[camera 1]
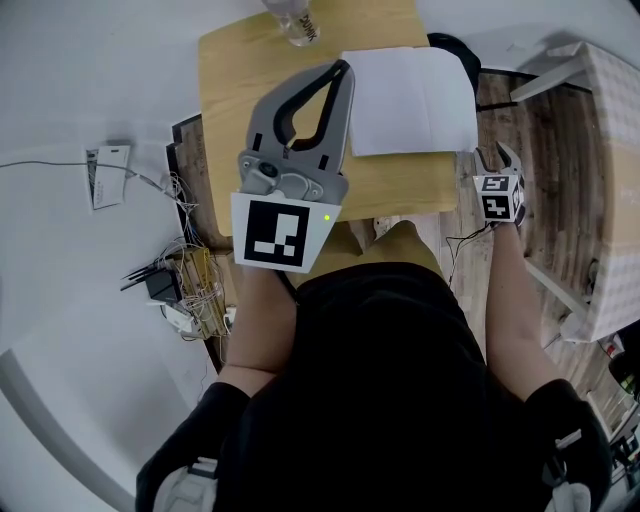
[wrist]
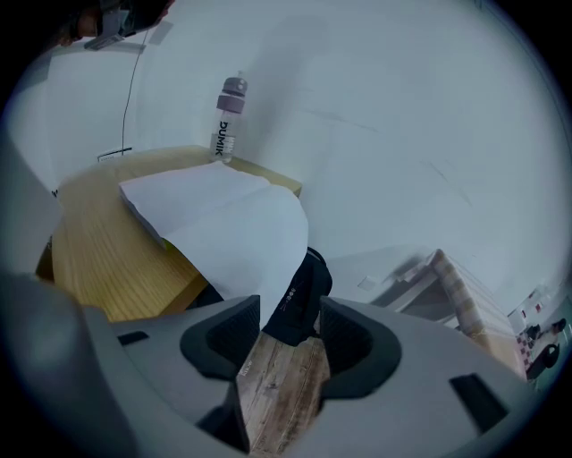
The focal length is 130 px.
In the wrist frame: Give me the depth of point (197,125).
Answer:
50.0 centimeters
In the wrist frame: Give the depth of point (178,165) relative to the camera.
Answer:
30.1 centimeters
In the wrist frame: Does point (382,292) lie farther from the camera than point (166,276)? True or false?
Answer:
True
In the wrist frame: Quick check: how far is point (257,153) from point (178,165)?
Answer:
30.1 centimeters
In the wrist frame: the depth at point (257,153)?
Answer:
49.9 centimeters
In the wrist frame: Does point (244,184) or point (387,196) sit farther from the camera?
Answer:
Point (387,196)
